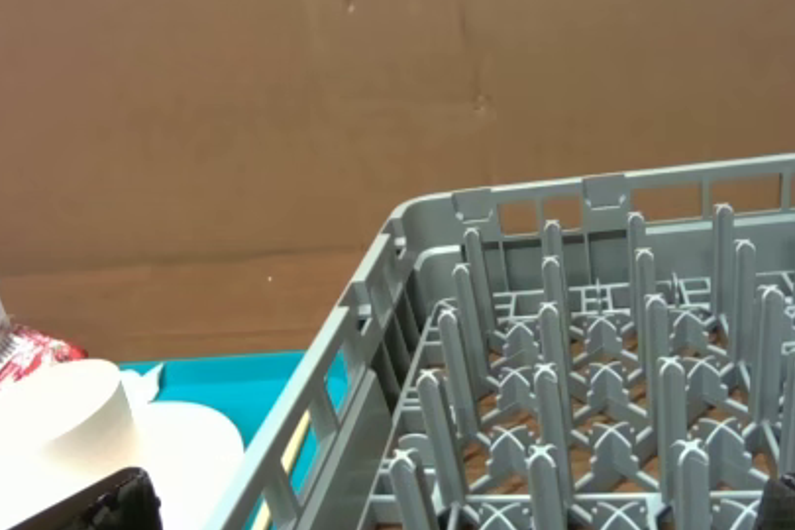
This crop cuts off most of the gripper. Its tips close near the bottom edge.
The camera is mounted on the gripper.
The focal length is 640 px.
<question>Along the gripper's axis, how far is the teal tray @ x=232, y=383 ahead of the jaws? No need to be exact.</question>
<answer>roughly 0.32 meters</answer>
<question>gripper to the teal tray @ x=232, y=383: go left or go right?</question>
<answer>left</answer>
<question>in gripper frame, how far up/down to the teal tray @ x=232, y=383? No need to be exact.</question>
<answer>down by 0.20 meters</answer>
